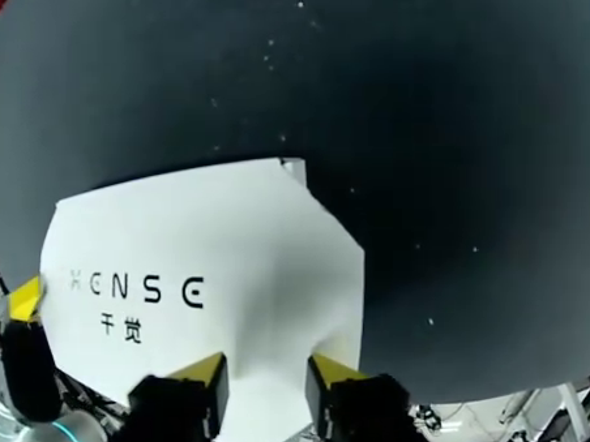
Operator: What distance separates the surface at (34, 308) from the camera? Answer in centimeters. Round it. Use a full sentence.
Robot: The z-distance from the camera to the surface at (34, 308) is 15 cm.
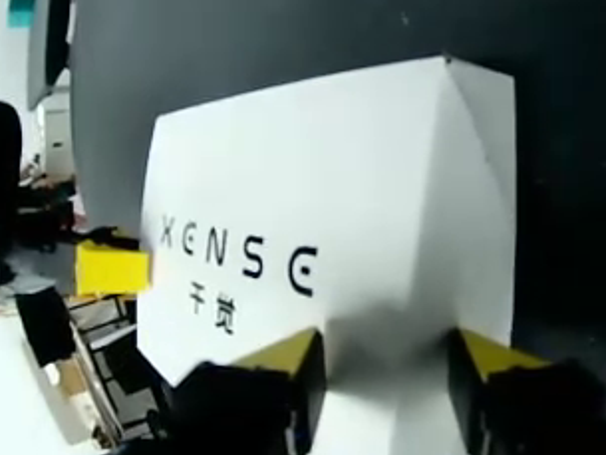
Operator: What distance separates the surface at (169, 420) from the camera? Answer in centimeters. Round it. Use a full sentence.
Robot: The z-distance from the camera to the surface at (169, 420) is 7 cm.
